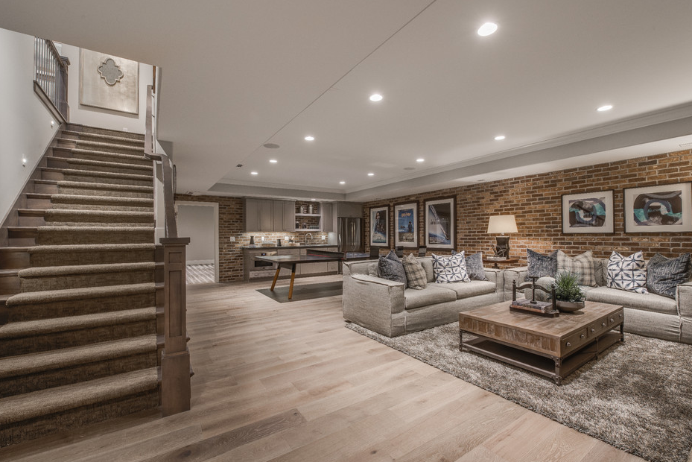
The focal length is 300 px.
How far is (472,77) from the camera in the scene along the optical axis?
96.2 inches

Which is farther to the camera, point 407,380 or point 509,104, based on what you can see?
point 509,104

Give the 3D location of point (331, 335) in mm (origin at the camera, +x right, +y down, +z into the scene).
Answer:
(-171, 1210, 3487)

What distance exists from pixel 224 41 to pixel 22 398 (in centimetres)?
241

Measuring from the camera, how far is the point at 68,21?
161 centimetres

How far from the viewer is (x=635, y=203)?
4140 mm

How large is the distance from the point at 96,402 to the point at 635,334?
16.2ft

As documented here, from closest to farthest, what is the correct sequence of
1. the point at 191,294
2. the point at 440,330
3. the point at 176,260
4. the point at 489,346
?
the point at 176,260, the point at 489,346, the point at 440,330, the point at 191,294

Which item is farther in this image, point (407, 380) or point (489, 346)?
point (489, 346)

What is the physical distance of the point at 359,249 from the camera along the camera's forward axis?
9362mm

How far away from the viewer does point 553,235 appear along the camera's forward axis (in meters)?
5.00

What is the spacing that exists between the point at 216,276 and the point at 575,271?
23.8 feet

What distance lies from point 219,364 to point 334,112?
106 inches

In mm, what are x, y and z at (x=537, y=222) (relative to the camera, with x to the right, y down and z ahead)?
(3323, -148, 5221)

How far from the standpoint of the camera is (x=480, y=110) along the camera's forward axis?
3.13 m

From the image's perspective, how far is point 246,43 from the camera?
1822mm

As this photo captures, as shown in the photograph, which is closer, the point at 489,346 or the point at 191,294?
the point at 489,346

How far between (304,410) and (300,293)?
396 cm

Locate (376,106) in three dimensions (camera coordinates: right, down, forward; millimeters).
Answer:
(307, -1242, 3032)

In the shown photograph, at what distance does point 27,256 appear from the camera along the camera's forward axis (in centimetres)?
248

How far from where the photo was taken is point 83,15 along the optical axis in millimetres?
1558

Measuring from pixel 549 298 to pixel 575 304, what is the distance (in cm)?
131

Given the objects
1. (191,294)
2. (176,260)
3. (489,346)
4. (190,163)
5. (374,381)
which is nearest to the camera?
(176,260)
